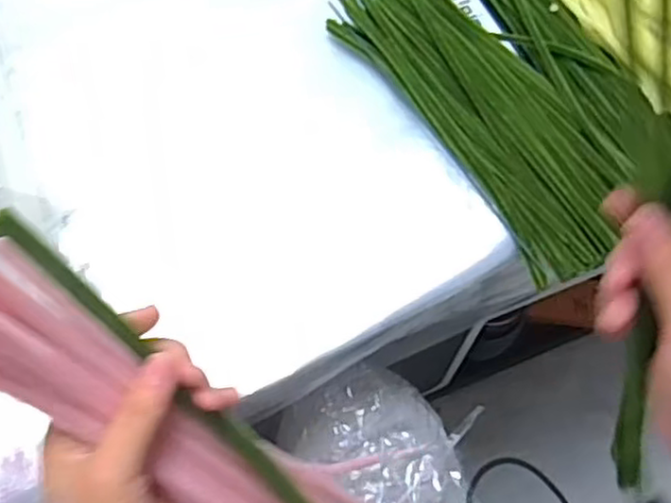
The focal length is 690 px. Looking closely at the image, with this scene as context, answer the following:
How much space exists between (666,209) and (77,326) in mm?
257

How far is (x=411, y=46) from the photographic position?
1.908 feet

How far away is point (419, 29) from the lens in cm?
58.5

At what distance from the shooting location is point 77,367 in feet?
0.920

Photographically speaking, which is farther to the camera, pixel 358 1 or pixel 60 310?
pixel 358 1

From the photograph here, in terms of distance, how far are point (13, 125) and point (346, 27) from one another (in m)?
0.307

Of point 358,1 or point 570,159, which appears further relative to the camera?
point 358,1

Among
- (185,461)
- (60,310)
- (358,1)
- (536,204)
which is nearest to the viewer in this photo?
(60,310)

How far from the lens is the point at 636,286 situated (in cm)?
32.7

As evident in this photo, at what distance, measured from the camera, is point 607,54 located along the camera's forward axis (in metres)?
0.584

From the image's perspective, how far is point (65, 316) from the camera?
0.276 meters

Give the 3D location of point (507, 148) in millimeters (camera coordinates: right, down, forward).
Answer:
(135, -82, 551)

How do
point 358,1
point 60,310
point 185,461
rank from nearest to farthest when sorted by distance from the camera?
1. point 60,310
2. point 185,461
3. point 358,1

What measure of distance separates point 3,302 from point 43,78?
0.417 metres

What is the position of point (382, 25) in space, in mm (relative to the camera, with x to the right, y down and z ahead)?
(40, -196, 586)

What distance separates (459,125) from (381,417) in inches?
9.48

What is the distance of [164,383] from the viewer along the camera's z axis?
0.295m

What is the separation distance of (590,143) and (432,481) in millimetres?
282

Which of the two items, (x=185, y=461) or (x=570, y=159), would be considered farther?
(x=570, y=159)

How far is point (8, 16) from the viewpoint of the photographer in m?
0.642

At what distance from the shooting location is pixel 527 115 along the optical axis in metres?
0.558

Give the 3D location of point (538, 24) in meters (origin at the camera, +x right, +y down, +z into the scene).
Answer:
(0.178, -0.203, 0.614)

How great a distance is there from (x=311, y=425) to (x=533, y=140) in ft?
0.945
